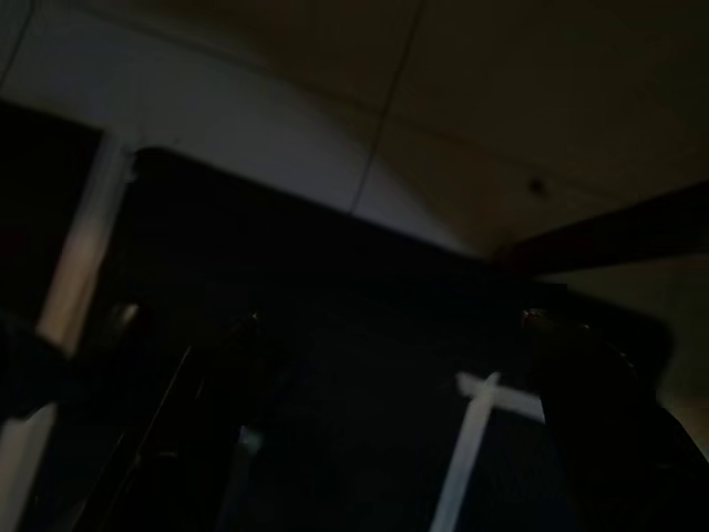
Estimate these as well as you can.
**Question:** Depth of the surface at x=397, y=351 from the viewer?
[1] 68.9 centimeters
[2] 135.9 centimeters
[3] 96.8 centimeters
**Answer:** [1] 68.9 centimeters

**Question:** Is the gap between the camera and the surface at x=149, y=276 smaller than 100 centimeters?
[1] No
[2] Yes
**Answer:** [2] Yes

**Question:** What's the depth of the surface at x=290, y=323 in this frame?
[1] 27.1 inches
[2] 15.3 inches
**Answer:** [1] 27.1 inches

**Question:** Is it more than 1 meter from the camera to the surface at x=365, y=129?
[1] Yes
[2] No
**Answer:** [2] No

